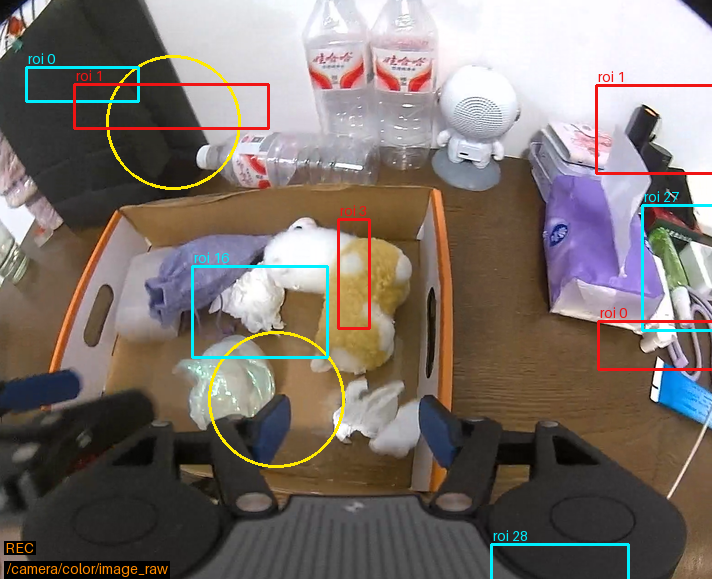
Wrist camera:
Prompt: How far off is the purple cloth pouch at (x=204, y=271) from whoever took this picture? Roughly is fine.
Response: 25 centimeters

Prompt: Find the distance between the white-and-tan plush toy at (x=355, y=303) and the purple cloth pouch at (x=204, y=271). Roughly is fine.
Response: 12 centimeters

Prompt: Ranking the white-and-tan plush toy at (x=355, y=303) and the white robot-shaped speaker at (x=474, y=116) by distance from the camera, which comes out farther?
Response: the white robot-shaped speaker

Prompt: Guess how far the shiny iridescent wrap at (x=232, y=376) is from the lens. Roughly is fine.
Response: 21 centimeters

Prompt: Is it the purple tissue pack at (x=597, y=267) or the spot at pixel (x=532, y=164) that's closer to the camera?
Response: the purple tissue pack at (x=597, y=267)

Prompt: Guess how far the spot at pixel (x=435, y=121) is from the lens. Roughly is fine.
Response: 32 centimeters

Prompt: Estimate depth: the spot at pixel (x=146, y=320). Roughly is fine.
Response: 26 centimeters

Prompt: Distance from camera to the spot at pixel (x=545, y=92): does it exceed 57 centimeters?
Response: no

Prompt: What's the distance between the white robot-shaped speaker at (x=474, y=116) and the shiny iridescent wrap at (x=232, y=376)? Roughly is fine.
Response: 31 centimeters

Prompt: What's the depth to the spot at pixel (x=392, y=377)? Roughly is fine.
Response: 25 centimeters

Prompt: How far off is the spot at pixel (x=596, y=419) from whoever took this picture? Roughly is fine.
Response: 22 centimeters

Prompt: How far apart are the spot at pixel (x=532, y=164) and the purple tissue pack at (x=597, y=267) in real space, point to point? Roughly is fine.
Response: 20 centimeters

